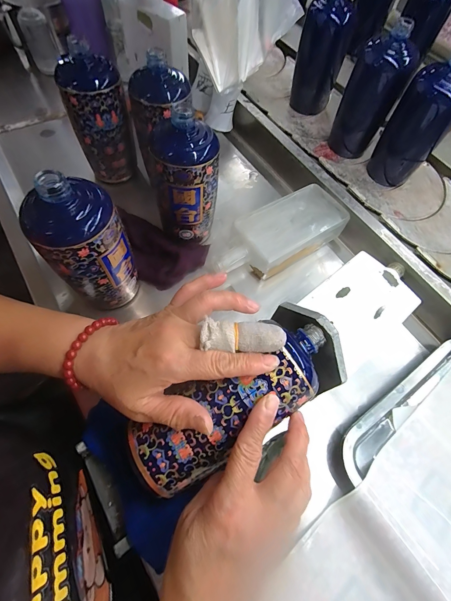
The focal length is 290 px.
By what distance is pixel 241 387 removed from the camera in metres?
0.236

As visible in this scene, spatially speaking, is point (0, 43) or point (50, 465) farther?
point (0, 43)

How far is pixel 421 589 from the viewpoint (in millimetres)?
283

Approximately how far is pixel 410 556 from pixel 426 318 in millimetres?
292

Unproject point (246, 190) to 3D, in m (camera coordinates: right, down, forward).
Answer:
(0.038, -0.200, 0.521)

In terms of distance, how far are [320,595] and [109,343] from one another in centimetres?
30.6

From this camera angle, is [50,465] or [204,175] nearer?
[50,465]

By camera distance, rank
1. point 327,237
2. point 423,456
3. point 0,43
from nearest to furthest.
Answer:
point 423,456, point 327,237, point 0,43

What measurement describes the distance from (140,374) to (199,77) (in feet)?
1.971

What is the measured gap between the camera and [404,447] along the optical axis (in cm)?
34.5

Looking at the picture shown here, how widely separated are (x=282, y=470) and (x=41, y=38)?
2.794ft

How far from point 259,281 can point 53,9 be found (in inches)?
28.00

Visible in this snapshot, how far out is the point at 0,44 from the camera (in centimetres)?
61.6

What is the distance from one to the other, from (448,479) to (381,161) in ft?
1.570

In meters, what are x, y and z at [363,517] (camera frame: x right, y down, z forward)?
(0.138, 0.216, 0.304)

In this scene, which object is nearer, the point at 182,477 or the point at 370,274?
the point at 182,477

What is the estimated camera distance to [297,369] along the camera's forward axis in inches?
9.37

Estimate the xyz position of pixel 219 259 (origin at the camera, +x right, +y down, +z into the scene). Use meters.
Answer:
(-0.008, -0.058, 0.406)

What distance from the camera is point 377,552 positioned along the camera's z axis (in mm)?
296

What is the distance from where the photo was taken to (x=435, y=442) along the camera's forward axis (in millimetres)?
350

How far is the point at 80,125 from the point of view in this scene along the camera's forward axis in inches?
15.82

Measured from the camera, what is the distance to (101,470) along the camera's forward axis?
30.3cm

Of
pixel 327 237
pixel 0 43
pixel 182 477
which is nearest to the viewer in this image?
pixel 182 477
